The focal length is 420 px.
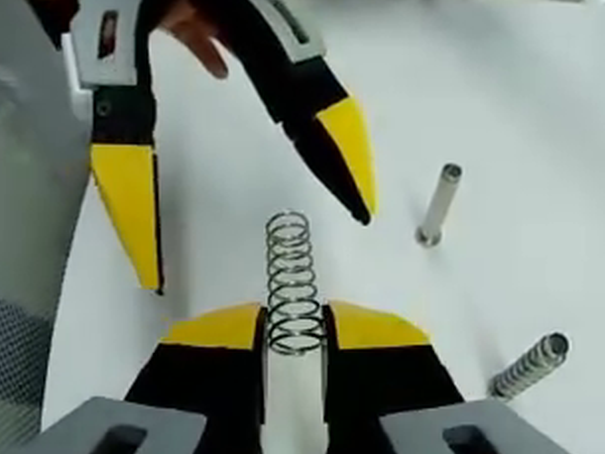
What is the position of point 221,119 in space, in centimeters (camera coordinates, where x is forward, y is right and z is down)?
(33.0, -6.6, -8.6)

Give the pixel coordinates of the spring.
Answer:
(294, 276)

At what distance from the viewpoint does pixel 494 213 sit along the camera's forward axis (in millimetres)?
274

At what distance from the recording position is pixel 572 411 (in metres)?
0.181

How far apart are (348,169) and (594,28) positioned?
67.9cm

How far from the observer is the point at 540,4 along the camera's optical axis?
0.578m

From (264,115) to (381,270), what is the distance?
16.8cm

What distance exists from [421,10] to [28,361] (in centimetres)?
58.8

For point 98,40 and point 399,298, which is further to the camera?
point 399,298

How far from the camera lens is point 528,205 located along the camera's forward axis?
0.279 metres

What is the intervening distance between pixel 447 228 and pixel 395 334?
0.604ft

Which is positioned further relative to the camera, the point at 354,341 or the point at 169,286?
the point at 169,286

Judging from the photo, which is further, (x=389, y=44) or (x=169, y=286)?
(x=389, y=44)

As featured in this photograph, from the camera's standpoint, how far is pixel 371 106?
351 mm

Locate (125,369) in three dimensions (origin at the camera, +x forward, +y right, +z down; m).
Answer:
(0.195, -0.087, 0.078)

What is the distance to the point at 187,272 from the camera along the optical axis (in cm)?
23.7

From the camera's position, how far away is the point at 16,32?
0.233 metres

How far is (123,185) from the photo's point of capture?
126 millimetres
